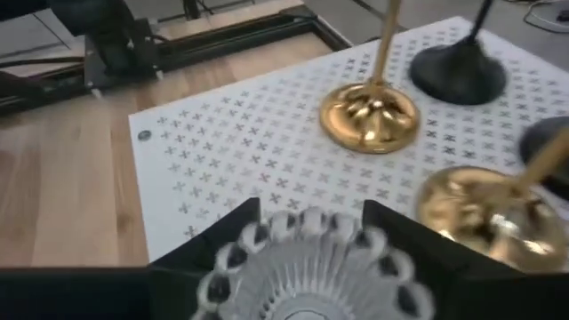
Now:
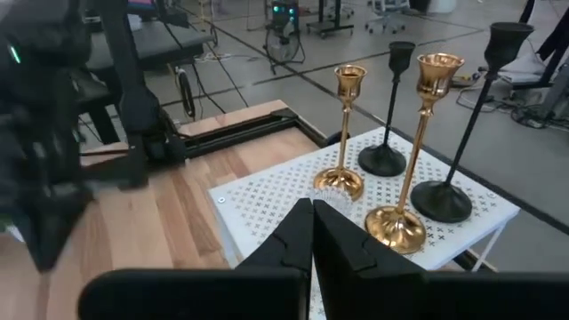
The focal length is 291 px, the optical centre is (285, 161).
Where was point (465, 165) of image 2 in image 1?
hidden
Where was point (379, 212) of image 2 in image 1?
[456, 184]
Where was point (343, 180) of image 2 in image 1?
[380, 106]
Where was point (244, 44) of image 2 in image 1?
out of view
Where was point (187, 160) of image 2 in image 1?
[159, 73]
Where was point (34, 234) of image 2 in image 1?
out of view
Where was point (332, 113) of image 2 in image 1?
[365, 31]
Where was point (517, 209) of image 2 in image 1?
out of view
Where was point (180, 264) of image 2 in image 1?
[127, 220]
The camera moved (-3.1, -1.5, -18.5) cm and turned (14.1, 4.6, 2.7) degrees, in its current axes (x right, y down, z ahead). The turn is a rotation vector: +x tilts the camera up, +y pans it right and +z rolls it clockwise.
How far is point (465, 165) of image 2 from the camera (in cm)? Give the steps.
Match in image 1: hidden, so can't triangulate
Depth by eye: about 200.9 cm
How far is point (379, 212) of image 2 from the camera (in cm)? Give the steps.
Match in image 1: (456, 184)
Lens distortion: small
Corrected for the turn = (456, 184) rotated by (-14.1, -4.6, -2.7) degrees = (435, 249)
Disparity in x = 435 - 379 = 56 px
Pixels from centre = 435 - 285 = 150 px
Depth = (focal length * move right - pixels from centre * move ahead) / disparity = (291 * (-3.1) - 150 * (-18.5)) / 56 = (-902.1 - (-2775)) / 56 = 1872.9 / 56 = 33.4 cm
